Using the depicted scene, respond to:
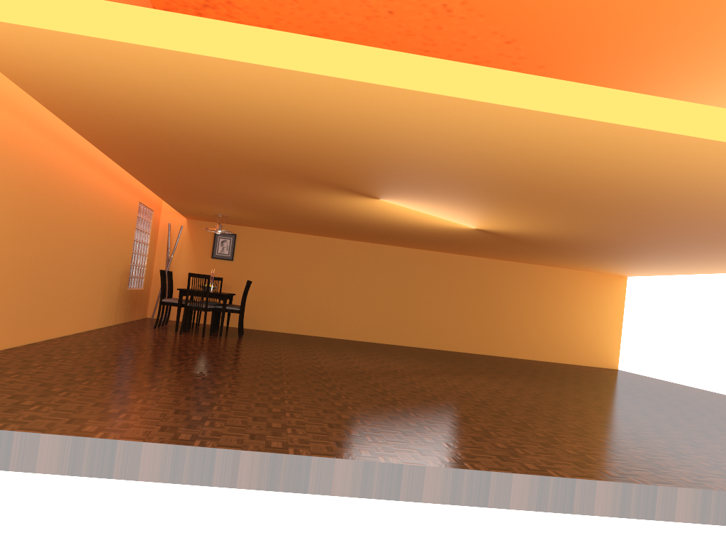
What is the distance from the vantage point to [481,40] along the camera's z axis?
8.07 metres

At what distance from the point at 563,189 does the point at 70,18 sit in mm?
3440

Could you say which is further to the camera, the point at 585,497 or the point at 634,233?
the point at 634,233

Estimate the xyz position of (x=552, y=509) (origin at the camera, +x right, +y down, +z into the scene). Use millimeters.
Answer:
(893, 1113, 2961)

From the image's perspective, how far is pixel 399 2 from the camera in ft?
24.0

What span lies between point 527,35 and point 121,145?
5.18 metres

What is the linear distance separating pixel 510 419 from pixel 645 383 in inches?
219

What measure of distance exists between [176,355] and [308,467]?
336 centimetres

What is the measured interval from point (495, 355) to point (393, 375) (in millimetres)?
5292

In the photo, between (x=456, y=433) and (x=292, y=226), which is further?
(x=292, y=226)

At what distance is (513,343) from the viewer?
11276 mm

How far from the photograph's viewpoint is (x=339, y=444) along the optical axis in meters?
3.10

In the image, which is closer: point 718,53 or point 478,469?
point 478,469

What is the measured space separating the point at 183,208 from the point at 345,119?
6005 mm

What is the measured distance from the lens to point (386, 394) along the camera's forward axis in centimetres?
498

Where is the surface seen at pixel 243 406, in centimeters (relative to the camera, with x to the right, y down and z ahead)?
(-72, 80, 376)

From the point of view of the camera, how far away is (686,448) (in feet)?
13.6

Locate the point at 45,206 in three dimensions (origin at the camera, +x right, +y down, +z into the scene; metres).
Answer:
(-2.73, -0.56, 5.41)

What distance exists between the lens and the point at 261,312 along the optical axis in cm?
1068

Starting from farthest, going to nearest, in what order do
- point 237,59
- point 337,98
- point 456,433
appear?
point 456,433, point 337,98, point 237,59

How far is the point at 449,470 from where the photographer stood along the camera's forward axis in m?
2.90

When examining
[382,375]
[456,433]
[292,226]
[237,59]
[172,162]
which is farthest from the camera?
[292,226]

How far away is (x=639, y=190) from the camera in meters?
4.43
